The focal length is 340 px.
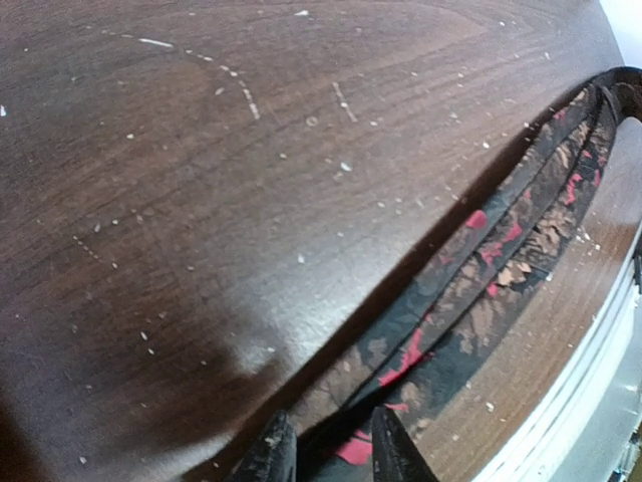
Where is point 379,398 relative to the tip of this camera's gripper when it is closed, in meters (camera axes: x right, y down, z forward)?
(0.020, 0.009, 0.038)

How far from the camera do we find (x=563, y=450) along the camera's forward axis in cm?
24.5

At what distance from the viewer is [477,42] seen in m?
0.167

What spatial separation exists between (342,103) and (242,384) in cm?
11.4

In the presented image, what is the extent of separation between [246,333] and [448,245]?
100mm

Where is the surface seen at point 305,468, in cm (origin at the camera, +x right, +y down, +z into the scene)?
(-1.0, 8.7, 11.6)

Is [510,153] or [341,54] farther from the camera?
[510,153]

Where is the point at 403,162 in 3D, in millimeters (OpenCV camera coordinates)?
(32, -38, 141)

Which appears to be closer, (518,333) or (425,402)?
(425,402)

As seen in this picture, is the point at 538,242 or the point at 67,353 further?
the point at 538,242

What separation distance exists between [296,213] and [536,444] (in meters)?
0.273

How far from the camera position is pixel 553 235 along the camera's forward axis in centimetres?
18.1

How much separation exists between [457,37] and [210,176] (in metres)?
0.159

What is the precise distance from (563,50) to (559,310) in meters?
0.240

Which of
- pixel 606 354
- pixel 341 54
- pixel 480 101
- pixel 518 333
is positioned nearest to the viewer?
pixel 341 54

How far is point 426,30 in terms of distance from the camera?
14.8 centimetres

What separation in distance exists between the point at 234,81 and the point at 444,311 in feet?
0.428

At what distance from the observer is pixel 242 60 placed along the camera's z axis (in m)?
0.108

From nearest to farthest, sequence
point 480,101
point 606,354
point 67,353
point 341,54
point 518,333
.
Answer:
1. point 67,353
2. point 341,54
3. point 480,101
4. point 518,333
5. point 606,354

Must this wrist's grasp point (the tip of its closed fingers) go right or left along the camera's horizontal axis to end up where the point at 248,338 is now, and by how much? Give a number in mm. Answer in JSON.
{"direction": "left", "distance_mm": 30}

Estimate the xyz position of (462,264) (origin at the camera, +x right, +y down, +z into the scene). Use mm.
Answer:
(64, 7, 155)

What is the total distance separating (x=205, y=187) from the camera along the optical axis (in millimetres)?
106

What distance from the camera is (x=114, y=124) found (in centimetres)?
9.0

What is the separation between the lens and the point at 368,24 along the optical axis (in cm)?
13.2

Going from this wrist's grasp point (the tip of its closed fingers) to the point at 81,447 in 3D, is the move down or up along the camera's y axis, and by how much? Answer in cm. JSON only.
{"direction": "down", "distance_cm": 1.9}

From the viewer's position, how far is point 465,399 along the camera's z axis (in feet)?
0.546

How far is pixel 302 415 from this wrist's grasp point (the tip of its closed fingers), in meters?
0.032
